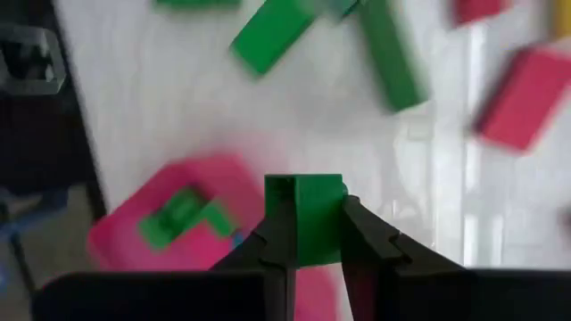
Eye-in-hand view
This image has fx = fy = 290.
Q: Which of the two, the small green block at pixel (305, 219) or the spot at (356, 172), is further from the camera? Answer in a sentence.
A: The spot at (356, 172) is more distant.
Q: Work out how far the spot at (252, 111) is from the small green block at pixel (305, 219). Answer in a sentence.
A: I get 15.1 centimetres.
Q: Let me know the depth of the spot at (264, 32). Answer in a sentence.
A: It's roughly 19.5 centimetres from the lens.
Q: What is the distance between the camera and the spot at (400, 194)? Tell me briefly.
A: About 21.7 centimetres from the camera.
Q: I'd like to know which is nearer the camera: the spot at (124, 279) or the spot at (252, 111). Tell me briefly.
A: Going with the spot at (124, 279).
